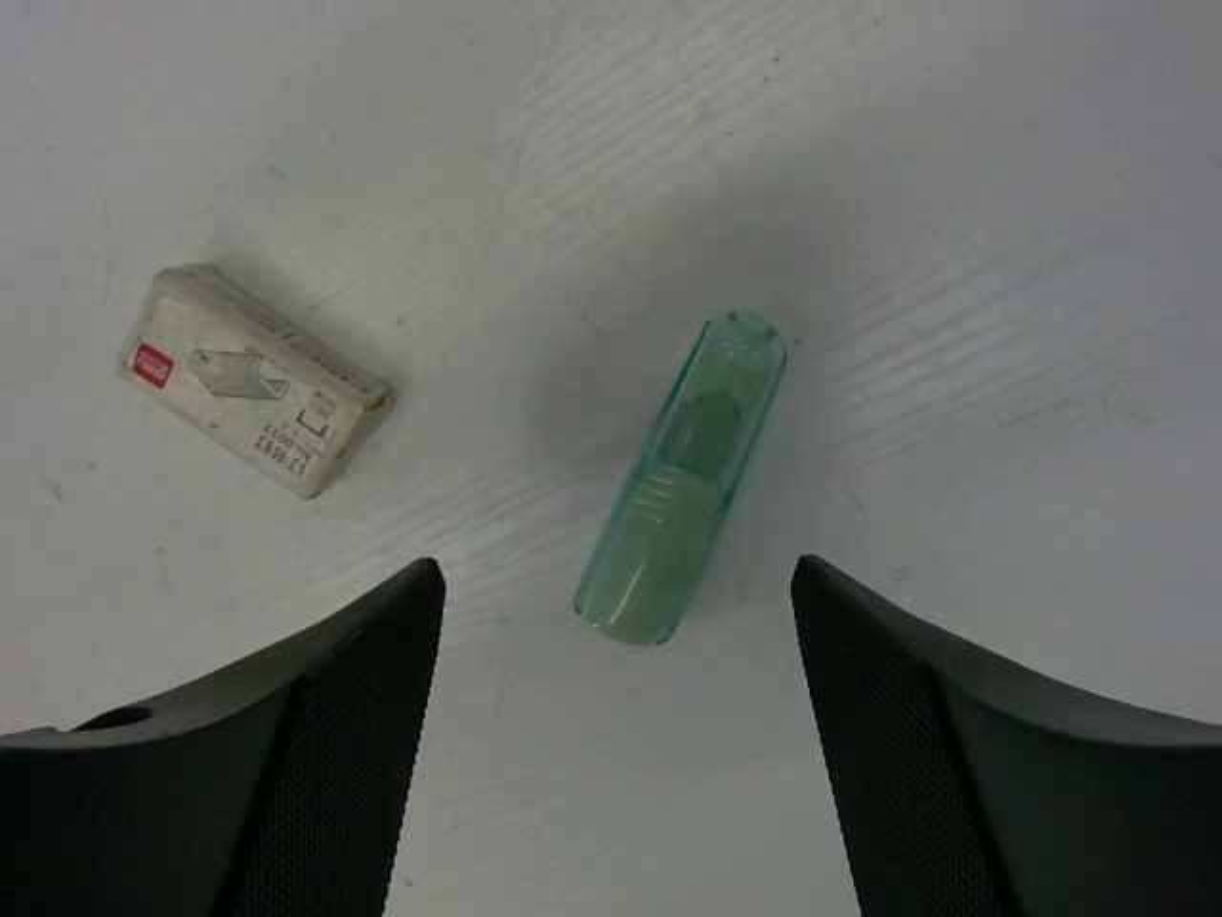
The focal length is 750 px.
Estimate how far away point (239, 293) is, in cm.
17.7
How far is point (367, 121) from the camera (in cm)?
16.4
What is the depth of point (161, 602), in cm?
21.4
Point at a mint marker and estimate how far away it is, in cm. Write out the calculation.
Location: (682, 480)
Opposite edges: (613, 638), (760, 316)
Span in the image = √((760 - 613)² + (638 - 316)²) = 354 px
Actual span ≈ 8.6 cm
Distance = focal length × actual span / span in the image = 750 × 8.6 / 354 = 18.2 cm
